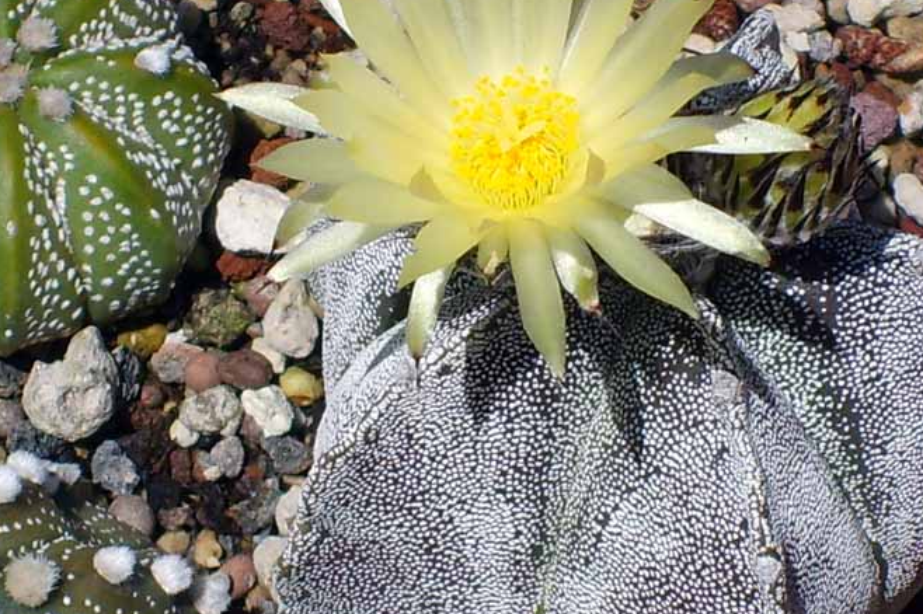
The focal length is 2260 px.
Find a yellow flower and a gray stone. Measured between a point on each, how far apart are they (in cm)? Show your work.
Yellow flower: pixel (508, 114), depth ≈ 18.9 cm
Gray stone: pixel (73, 389), depth ≈ 25.2 cm
Offset in the image plane ≈ 5.6 cm
Depth offset = 25.2 - 18.9 = 6.3 cm
Straight-line distance = √(offset in the image plane² + depth offset²) = √(5.6² + 6.3²) = 8.4 cm
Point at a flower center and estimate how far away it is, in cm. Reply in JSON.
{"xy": [514, 139], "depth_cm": 18.6}
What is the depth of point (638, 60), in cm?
18.4
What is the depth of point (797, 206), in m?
0.19
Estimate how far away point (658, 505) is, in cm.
20.0
